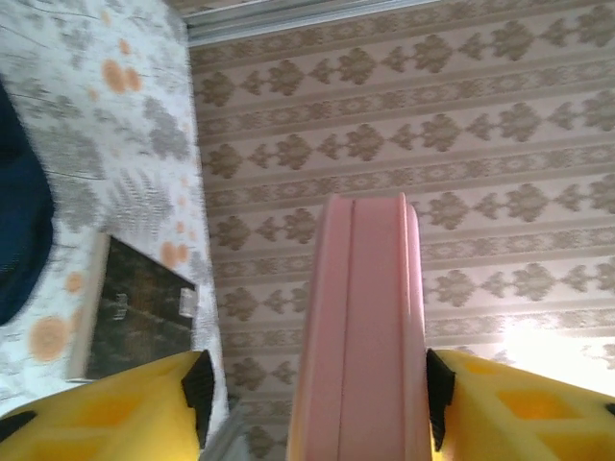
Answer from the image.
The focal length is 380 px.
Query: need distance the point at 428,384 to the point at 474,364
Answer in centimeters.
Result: Roughly 1.4 cm.
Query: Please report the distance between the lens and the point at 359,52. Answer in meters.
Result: Roughly 0.685 m.
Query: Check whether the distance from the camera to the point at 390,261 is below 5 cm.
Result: No.
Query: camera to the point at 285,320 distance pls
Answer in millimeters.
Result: Roughly 726 mm.
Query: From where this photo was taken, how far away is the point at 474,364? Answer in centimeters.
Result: Roughly 8.0 cm.
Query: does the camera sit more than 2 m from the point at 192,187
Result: No.
